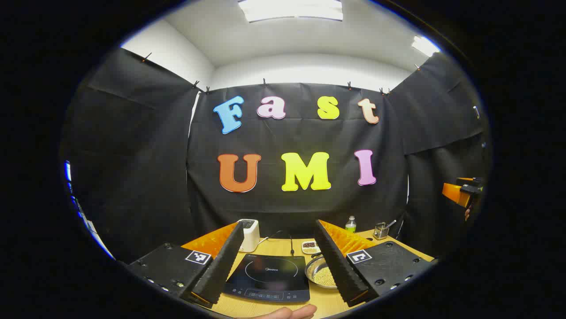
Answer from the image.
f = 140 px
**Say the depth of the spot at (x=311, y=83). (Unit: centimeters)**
113.0 cm.

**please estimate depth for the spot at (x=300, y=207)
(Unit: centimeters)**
89.5 cm.

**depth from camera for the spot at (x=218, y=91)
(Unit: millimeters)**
1092 mm.

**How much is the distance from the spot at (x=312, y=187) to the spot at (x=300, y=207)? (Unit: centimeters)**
17.2 cm.

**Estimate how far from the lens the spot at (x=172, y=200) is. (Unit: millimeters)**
712 mm.

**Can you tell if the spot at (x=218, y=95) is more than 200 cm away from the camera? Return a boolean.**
False

